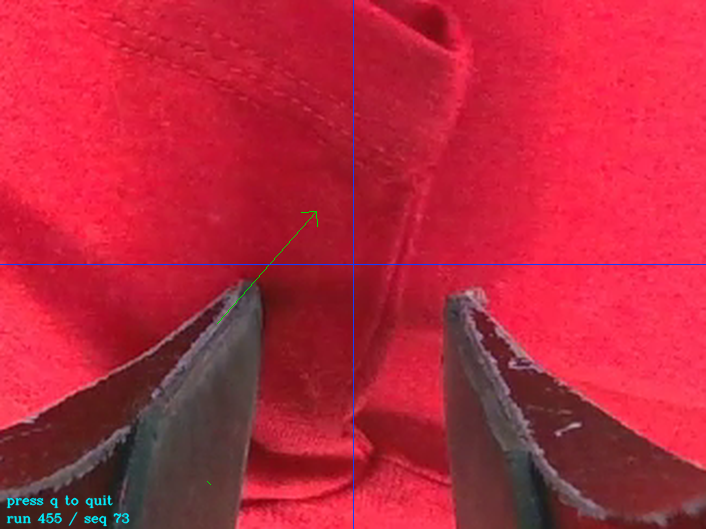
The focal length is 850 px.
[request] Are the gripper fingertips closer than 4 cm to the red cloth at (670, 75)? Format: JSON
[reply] {"result": false}
